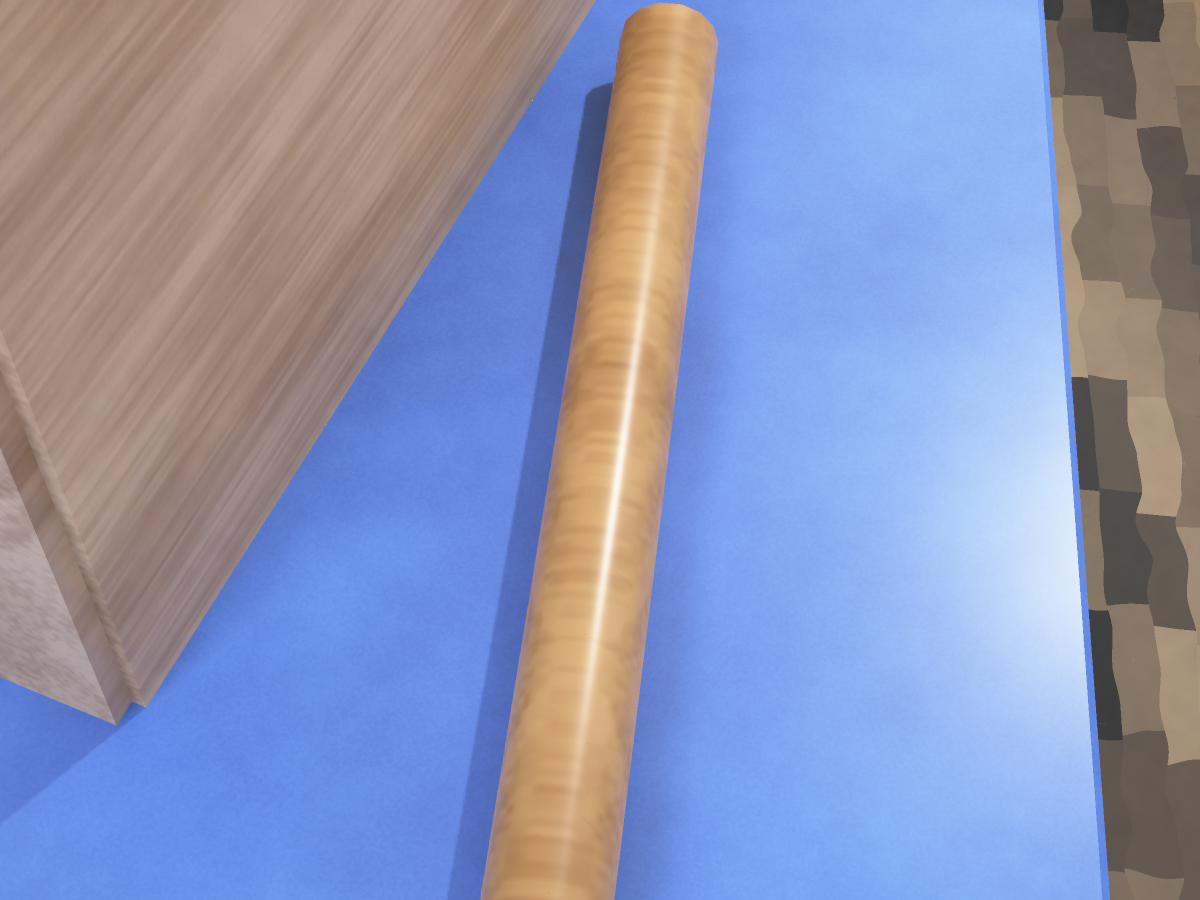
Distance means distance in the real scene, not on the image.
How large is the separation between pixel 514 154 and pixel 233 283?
0.446 feet

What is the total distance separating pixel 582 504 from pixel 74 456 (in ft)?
0.358

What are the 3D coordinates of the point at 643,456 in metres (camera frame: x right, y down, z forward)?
(0.009, 0.001, 0.418)

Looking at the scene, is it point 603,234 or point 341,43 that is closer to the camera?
point 341,43

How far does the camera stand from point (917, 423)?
45.2cm

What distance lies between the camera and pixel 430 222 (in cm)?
47.1

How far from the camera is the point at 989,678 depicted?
1.359 feet

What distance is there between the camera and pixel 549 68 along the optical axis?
1.692 ft

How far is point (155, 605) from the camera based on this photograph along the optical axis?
1.302 feet

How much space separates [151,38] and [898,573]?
0.198m

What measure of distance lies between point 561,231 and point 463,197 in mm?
26

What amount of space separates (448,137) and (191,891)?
0.597 feet

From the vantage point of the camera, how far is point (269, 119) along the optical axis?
1.220 ft

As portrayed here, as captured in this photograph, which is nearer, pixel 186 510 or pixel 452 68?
pixel 186 510

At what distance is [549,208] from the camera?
19.29 inches

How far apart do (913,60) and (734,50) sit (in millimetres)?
47

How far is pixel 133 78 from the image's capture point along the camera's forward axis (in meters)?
0.320

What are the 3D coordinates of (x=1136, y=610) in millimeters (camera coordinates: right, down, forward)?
(370, 111, 1369)

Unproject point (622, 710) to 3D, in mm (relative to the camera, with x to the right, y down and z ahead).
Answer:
(4, 51, 387)

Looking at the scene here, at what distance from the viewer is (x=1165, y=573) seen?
4.548ft

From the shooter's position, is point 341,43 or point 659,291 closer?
point 341,43
